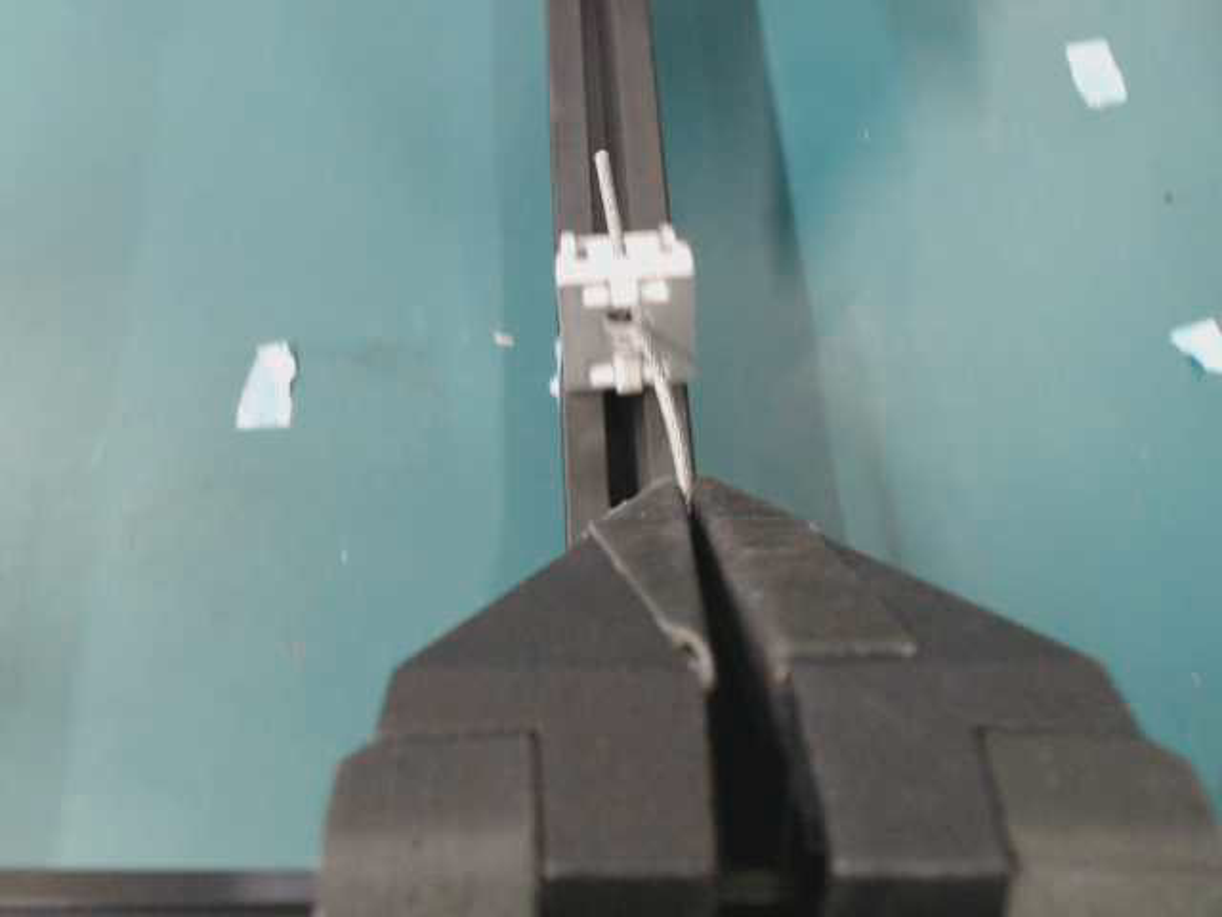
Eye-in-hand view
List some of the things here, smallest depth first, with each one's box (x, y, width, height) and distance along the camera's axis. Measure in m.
black aluminum rail: [548, 0, 126, 543], 0.232 m
white tape piece: [1170, 317, 52, 57], 0.235 m
white tape piece: [235, 340, 63, 90], 0.239 m
white tape piece: [1065, 38, 63, 73], 0.272 m

